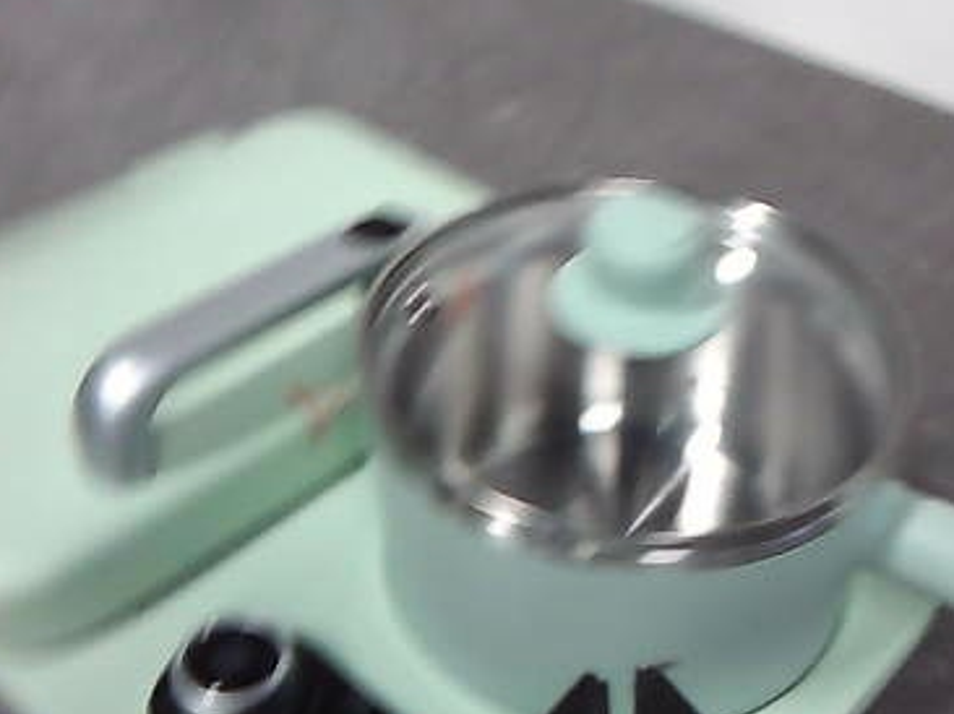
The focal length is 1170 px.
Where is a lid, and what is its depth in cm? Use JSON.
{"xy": [754, 368], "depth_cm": 37.0}
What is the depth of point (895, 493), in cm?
33.3
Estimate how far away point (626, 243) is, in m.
0.305
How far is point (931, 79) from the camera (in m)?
0.774
